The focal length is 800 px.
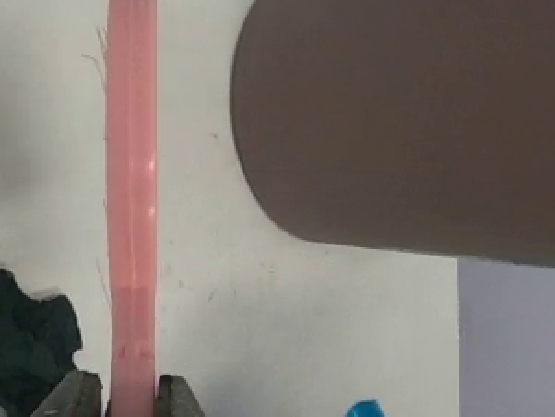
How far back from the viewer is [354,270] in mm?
535

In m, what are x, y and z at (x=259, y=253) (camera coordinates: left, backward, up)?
(0.012, -0.456, -0.026)

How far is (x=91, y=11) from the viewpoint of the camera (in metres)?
0.360

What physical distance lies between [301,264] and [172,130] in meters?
0.131

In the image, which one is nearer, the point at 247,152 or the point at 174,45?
the point at 174,45

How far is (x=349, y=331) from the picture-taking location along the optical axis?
530mm

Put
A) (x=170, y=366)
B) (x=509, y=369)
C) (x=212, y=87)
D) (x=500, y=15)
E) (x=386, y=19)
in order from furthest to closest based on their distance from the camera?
(x=509, y=369)
(x=212, y=87)
(x=170, y=366)
(x=386, y=19)
(x=500, y=15)

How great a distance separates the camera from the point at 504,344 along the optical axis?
685mm

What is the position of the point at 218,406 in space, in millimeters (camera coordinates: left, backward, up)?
(33, -429, -108)

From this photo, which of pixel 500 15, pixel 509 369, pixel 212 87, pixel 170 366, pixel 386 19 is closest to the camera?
pixel 500 15

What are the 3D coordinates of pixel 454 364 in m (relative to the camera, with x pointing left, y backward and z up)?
(-0.138, -0.649, -0.125)

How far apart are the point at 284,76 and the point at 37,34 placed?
126mm

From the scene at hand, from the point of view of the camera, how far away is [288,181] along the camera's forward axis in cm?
42.5

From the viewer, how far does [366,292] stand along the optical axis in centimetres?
54.6

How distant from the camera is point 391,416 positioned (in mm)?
575

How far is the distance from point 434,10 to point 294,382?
0.231 m

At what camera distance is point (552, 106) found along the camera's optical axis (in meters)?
0.323

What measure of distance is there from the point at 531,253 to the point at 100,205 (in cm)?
19.2

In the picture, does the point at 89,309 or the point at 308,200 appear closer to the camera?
the point at 89,309

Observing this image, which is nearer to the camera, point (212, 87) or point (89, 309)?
point (89, 309)

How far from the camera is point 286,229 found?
0.469 metres

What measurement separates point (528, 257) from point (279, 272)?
5.85 inches

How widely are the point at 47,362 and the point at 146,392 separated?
0.684ft
